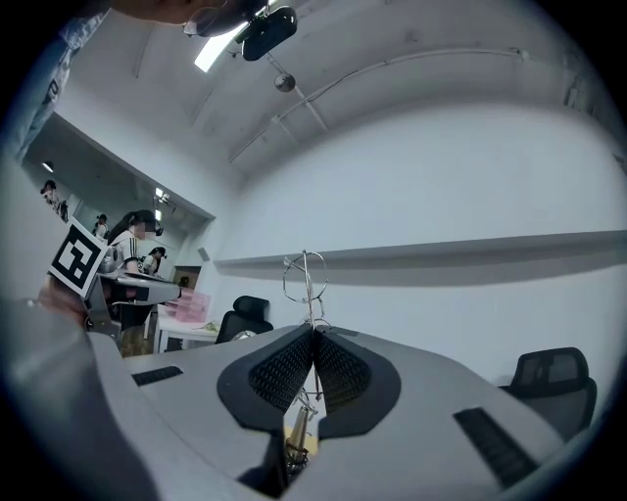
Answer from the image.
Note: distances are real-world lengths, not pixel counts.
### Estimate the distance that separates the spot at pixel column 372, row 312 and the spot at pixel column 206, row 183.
About 2.571 m.

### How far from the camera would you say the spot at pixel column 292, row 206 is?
About 1.162 m.

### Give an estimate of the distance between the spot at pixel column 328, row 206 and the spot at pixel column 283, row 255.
About 0.448 m.

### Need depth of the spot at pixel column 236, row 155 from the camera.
About 1.939 m.

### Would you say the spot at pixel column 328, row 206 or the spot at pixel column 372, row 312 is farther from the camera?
The spot at pixel column 328, row 206.

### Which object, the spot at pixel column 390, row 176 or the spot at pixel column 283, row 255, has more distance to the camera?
The spot at pixel column 283, row 255.

